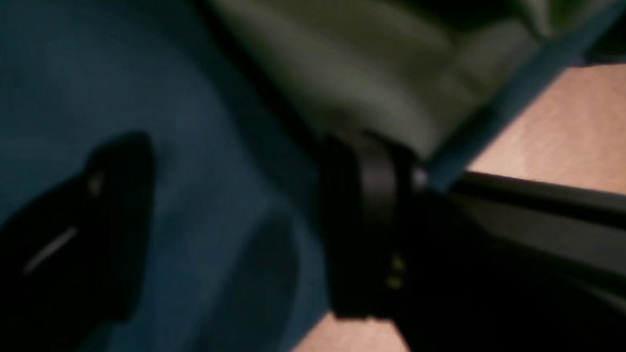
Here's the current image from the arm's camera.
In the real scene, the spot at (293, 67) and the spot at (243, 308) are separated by 7.0 cm, point to point.
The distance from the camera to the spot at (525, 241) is 23.5 cm.
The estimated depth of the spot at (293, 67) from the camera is 11.4 cm.
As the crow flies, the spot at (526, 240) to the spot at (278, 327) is 15.4 cm.
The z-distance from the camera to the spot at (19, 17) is 9.2 cm.
